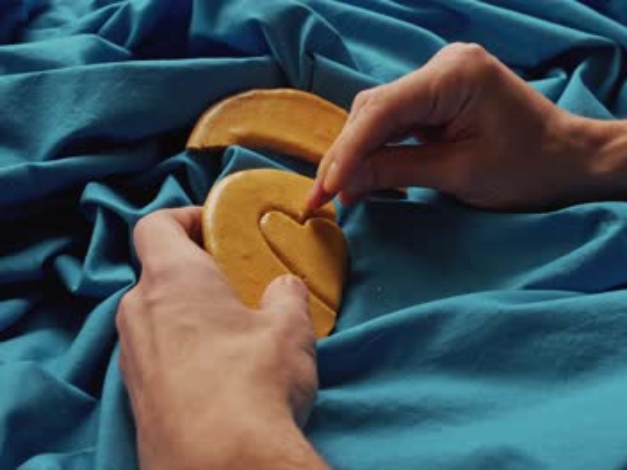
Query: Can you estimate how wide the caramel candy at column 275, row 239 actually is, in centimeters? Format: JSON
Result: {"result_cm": 9.5}
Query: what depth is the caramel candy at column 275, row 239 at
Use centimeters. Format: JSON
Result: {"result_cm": 67.0}
